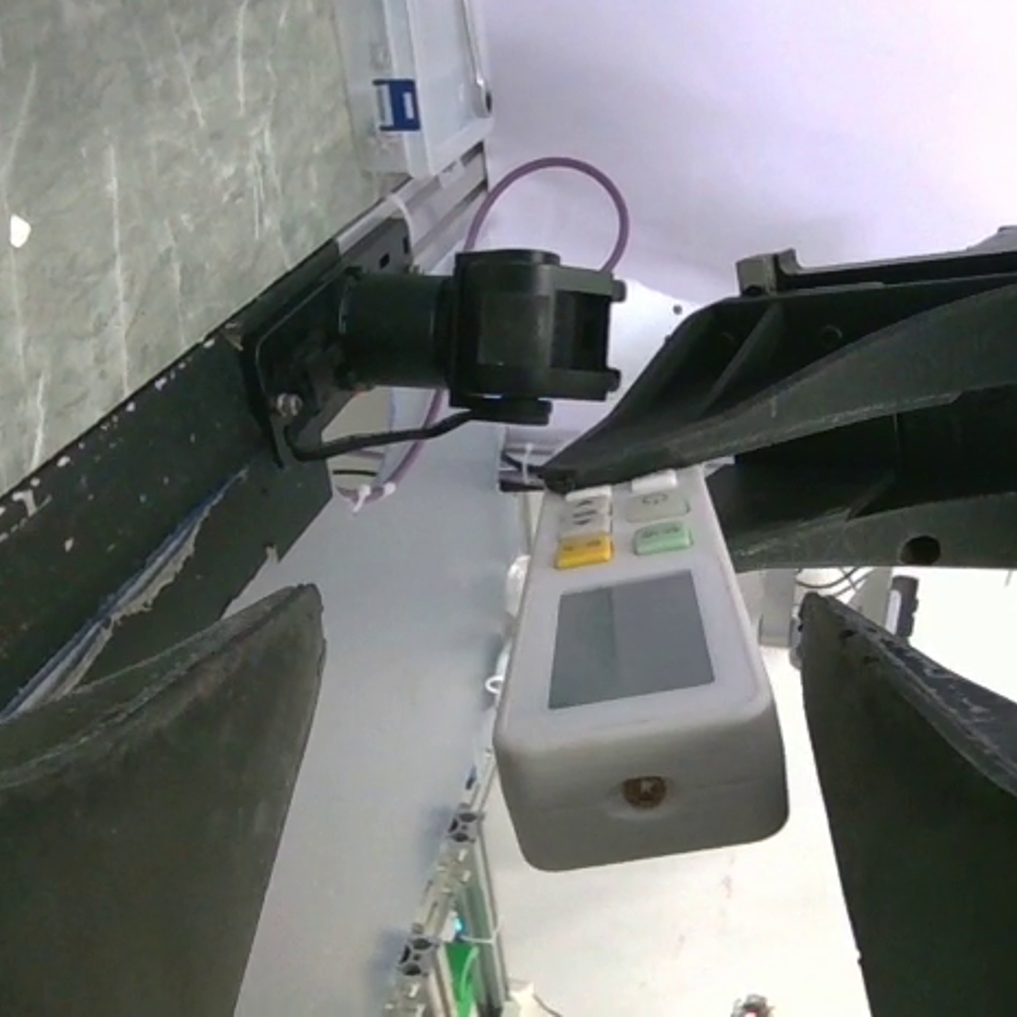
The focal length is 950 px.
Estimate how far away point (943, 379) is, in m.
0.20
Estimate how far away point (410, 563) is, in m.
0.67
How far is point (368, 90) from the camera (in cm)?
51.9
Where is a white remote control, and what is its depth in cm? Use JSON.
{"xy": [641, 755], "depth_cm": 11.2}
